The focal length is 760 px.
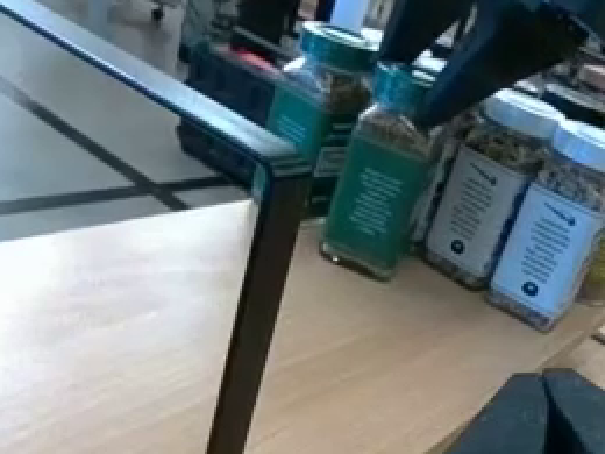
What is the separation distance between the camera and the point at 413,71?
0.393m

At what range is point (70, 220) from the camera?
83.99 inches

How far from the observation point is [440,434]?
1.026 ft

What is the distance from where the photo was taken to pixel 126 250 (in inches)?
14.82

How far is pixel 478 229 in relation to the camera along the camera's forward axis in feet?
1.354

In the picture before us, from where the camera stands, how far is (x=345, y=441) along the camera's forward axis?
294mm

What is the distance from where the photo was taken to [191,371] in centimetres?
31.0

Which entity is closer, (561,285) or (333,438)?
(333,438)

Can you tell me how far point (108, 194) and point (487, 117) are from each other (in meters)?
2.035

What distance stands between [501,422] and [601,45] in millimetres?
260

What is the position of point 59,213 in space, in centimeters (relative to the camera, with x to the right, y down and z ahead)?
(-61.8, -3.1, 215.7)

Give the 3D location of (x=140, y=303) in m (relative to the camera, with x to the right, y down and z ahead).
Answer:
(-0.067, 0.033, 0.342)

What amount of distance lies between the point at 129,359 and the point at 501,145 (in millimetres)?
216

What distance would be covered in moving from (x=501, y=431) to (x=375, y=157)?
327mm

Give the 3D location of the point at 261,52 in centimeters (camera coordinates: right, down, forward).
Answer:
(-13.5, -64.7, 294.9)

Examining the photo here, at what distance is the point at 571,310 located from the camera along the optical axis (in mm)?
431

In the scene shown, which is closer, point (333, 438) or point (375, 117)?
point (333, 438)

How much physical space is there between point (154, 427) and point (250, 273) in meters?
0.159

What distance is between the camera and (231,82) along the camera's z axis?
2.532 meters

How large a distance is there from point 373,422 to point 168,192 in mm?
2174

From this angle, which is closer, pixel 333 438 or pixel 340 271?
pixel 333 438
